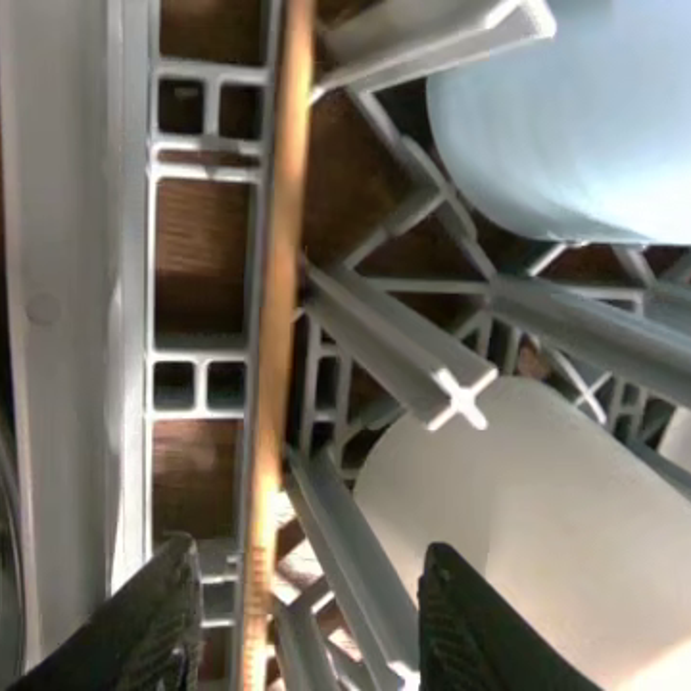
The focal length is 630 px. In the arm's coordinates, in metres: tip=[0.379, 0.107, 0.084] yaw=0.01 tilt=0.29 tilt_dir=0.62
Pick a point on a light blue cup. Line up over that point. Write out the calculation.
Light blue cup: pixel (651, 96)
Where the gripper would land: (234, 404)
Gap right in the image ≈ 0.052 m
Gap up in the image ≈ 0.069 m
Image right, in the arm's axes = (cos(yaw), sin(yaw)) = (cos(0.01), sin(0.01)) = (1.000, 0.010)
Image up, in the arm's axes = (-sin(yaw), cos(yaw)) = (-0.010, 1.000)
Move = gap right * image right + gap up * image up = 0.052 * (1.000, 0.010) + 0.069 * (-0.010, 1.000) = (0.051, 0.070) m
Target = tip + move = (0.379, 0.107) + (0.051, 0.070) = (0.430, 0.177) m
Distance to move = sqrt(0.051^2 + 0.070^2) = 0.087 m
Lined up already (within 0.02 m)? 0.087 >= 0.02, so no
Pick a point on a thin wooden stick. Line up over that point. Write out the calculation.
Thin wooden stick: pixel (265, 329)
Where the gripper would land: (234, 404)
Gap right in the image ≈ 0.007 m
Gap up in the image ≈ 0.022 m
Image right, in the arm's axes = (cos(yaw), sin(yaw)) = (cos(0.01), sin(0.01)) = (1.000, 0.010)
Image up, in the arm's axes = (-sin(yaw), cos(yaw)) = (-0.010, 1.000)
Move = gap right * image right + gap up * image up = 0.007 * (1.000, 0.010) + 0.022 * (-0.010, 1.000) = (0.007, 0.022) m
Target = tip + move = (0.379, 0.107) + (0.007, 0.022) = (0.386, 0.129) m
Distance to move = sqrt(0.007^2 + 0.022^2) = 0.023 m
Lined up already (within 0.02 m)? 0.023 >= 0.02, so no
